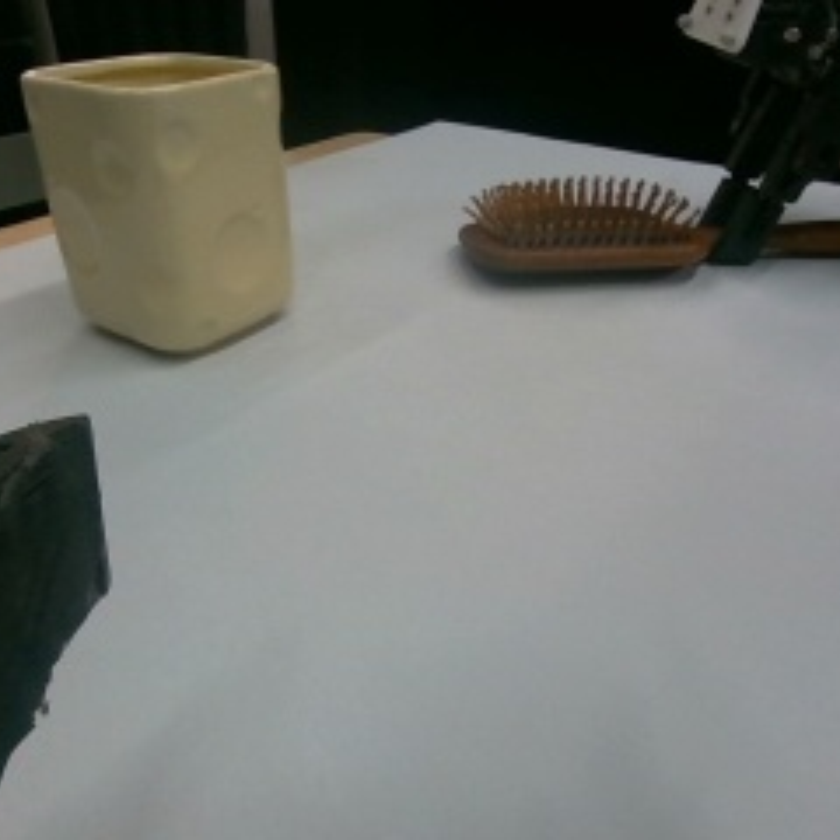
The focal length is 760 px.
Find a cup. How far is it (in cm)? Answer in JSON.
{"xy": [155, 127], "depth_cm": 27.4}
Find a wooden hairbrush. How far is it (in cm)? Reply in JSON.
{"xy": [551, 222], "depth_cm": 41.7}
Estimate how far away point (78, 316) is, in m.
0.370
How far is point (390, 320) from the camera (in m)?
0.367
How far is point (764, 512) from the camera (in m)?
0.248
